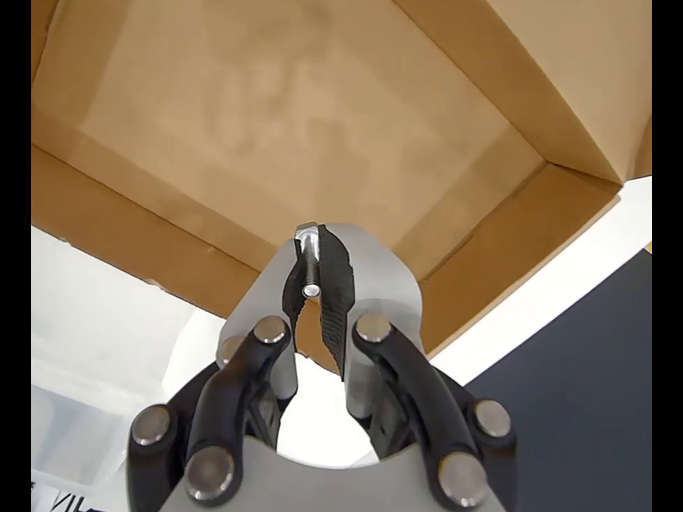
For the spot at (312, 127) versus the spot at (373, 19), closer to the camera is the spot at (373, 19).
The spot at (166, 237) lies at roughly 23.1cm from the camera.
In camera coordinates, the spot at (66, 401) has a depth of 35.2cm.
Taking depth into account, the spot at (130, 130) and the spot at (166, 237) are 7.3cm apart.
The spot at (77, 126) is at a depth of 20.6cm.
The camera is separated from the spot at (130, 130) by 21.0cm.
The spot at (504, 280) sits 21.6cm from the camera.
